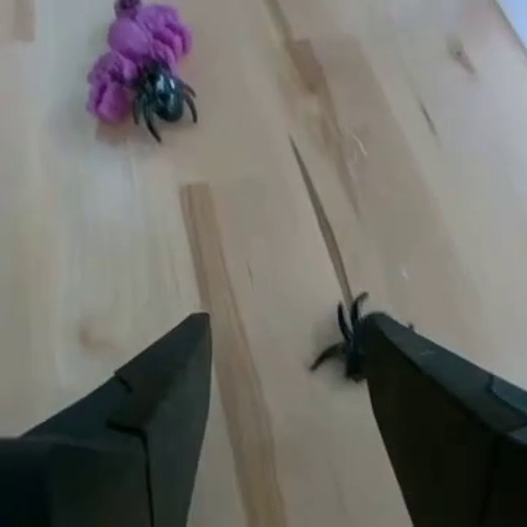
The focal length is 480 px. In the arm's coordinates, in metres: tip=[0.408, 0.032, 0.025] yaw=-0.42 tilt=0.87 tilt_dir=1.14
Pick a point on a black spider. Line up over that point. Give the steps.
Black spider: at (349, 343)
Spot straight below the gripper: (286, 380)
Offset right in the picture ≈ 0.018 m
Offset up in the picture ≈ 0.010 m
Picture right, in the arm's axes = (cos(yaw), sin(yaw)) = (cos(-0.42), sin(-0.42)) = (0.913, -0.408)
Picture up, in the arm's axes = (-sin(yaw), cos(yaw)) = (0.408, 0.913)
Move = offset right × picture right + offset up × picture up = 0.018 × (0.913, -0.408) + 0.010 × (0.408, 0.913) = (0.021, 0.002) m
New position = tip + move = (0.408, 0.032) + (0.021, 0.002) = (0.429, 0.034) m
Distance to move = √(0.021² + 0.002²) = 0.021 m
Already lined up (within 0.02 m)? 0.021 ≥ 0.02, so no
